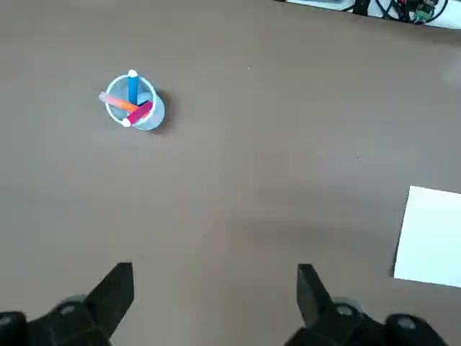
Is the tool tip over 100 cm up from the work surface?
nope
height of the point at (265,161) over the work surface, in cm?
0.0 cm
